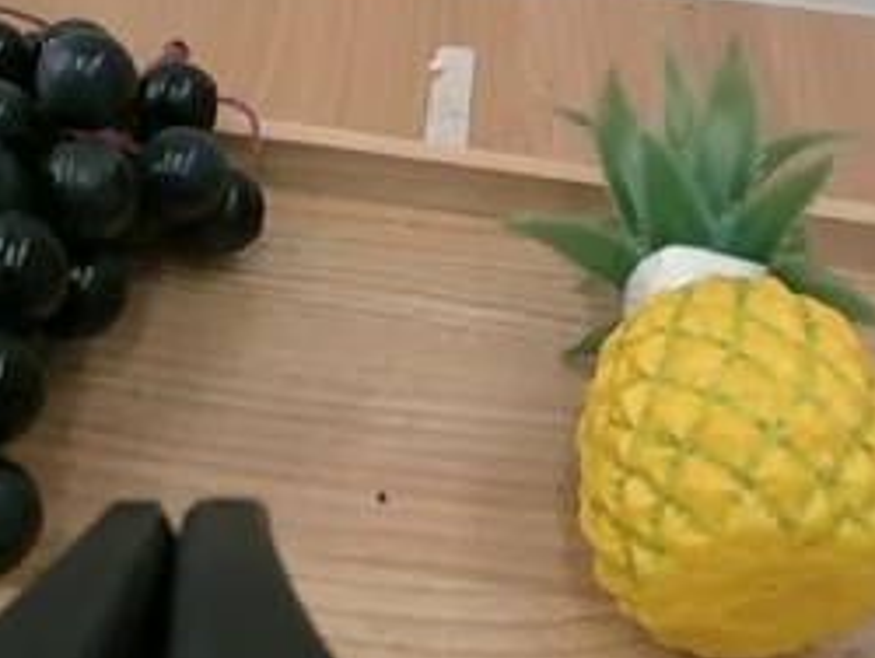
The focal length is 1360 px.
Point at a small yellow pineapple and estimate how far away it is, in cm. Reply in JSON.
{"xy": [754, 477], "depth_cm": 21.3}
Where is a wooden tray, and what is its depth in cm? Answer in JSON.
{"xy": [365, 376], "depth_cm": 30.0}
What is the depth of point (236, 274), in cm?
32.4
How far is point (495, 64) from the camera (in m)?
0.43
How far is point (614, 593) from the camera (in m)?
0.23
